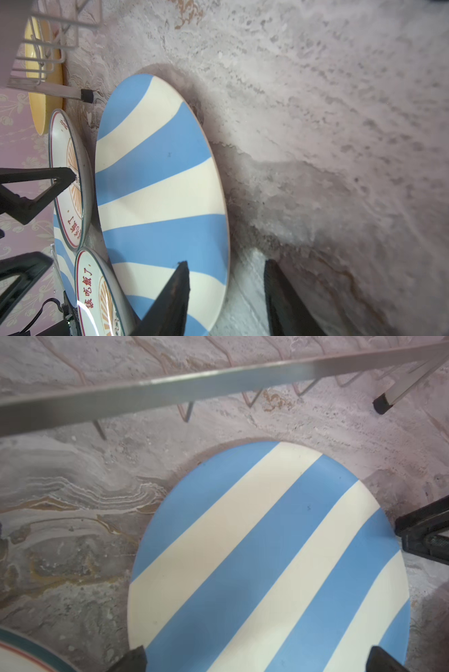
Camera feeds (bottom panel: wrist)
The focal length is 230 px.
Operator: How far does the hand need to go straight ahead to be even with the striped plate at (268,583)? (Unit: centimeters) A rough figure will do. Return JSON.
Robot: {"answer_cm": 6}
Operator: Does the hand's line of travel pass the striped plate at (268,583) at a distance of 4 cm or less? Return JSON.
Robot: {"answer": true}
